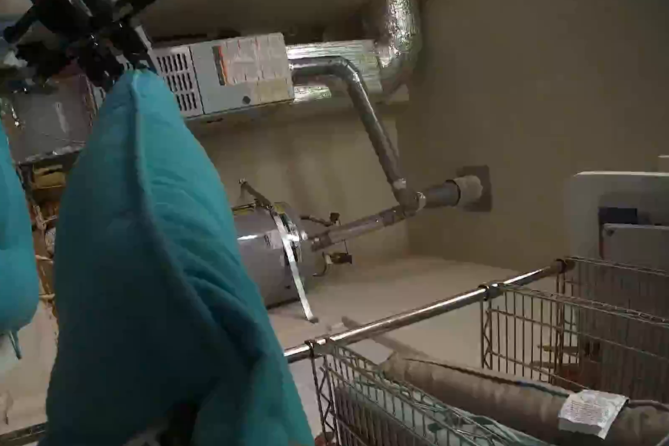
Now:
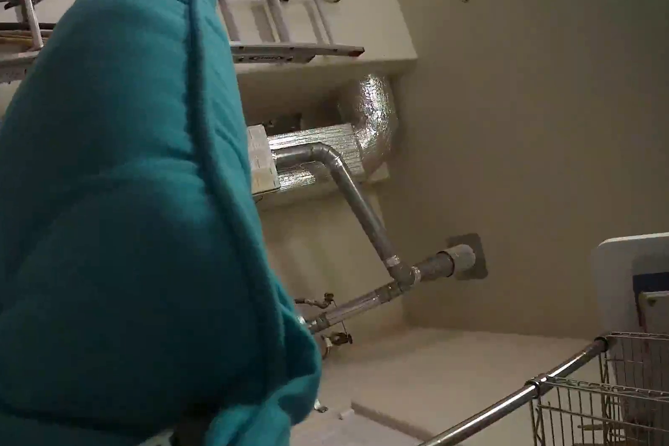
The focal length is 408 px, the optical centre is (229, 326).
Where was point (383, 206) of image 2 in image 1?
[398, 128]
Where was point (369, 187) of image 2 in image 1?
[387, 107]
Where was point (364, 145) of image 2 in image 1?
[385, 63]
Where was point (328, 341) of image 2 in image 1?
[329, 258]
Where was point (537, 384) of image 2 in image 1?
[488, 288]
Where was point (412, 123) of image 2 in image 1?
[436, 47]
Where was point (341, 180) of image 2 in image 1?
[357, 97]
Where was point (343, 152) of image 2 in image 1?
[362, 68]
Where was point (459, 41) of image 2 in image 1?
out of view
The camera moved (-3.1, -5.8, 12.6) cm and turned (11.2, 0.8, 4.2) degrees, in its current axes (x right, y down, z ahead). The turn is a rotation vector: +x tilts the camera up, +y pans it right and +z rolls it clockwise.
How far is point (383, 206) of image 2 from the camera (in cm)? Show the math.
Match in image 1: (398, 128)
Lens distortion: too large to triangulate
Depth ~ 302.0 cm
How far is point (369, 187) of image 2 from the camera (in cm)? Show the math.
Match in image 1: (387, 107)
Lens distortion: too large to triangulate
Depth ~ 298.6 cm
